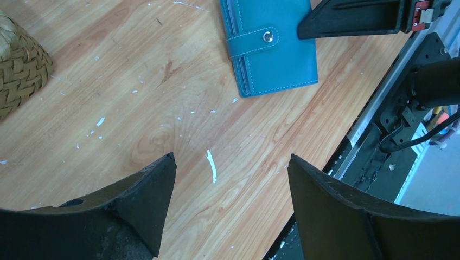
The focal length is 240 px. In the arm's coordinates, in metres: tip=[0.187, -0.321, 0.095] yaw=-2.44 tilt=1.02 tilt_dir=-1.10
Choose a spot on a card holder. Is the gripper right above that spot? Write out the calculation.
Card holder: pixel (271, 46)
Where the gripper would land: (201, 157)
Error right in the image ≈ 0.055 m
Error up in the image ≈ 0.104 m
Image right, in the arm's axes = (cos(yaw), sin(yaw)) = (cos(-2.44), sin(-2.44)) = (-0.764, -0.645)
Image up, in the arm's axes = (-sin(yaw), cos(yaw)) = (0.645, -0.764)
Move = error right * image right + error up * image up = 0.055 * (-0.764, -0.645) + 0.104 * (0.645, -0.764) = (0.025, -0.115) m
New position = tip + move = (0.187, -0.321) + (0.025, -0.115) = (0.212, -0.436) m
Length of the move = sqrt(0.025^2 + (-0.115)^2) = 0.118 m
Lined up (within 0.02 m)? 0.118 >= 0.02, so no
